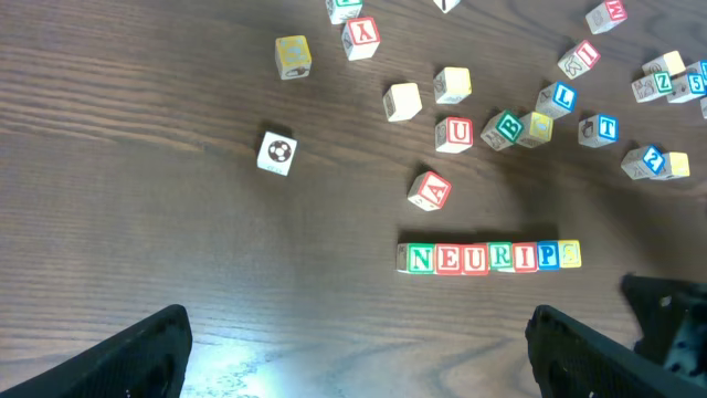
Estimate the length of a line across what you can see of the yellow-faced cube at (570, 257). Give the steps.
Real size: about 3.1 cm
Endpoints: (569, 240), (571, 268)
Size in the image = sqrt((571 - 569)^2 + (268 - 240)^2) = 28 px
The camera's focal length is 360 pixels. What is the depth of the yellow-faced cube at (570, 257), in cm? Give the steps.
Depth = focal length * real size / size in the image = 360 * 3.1 / 28 = 39.9 cm
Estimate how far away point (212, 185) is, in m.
0.349
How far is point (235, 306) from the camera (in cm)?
33.8
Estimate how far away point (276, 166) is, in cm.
33.8
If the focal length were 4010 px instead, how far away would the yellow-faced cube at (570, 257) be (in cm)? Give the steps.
Depth = focal length * real size / size in the image = 4010 * 3.1 / 28 = 444.0 cm
